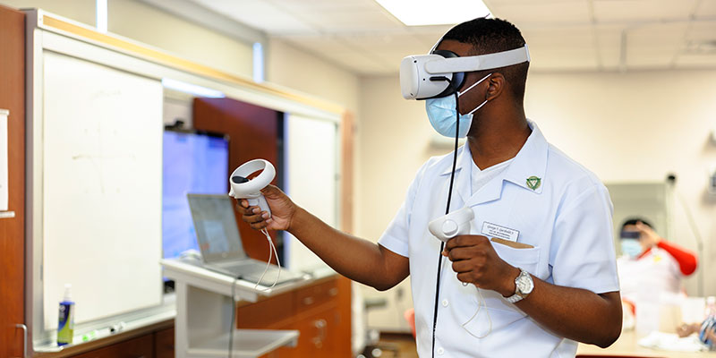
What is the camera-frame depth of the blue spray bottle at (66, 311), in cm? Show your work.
Edges: (67, 284), (64, 345)
Physical size across the line of sight ≈ 21.6 cm
Size in the image = √((67 - 64)² + (345 - 284)²) = 61 px
Focal length ≈ 730 px
Distance = focal length × physical size / size in the image = 730 × 21.6 / 61 = 258.5 cm
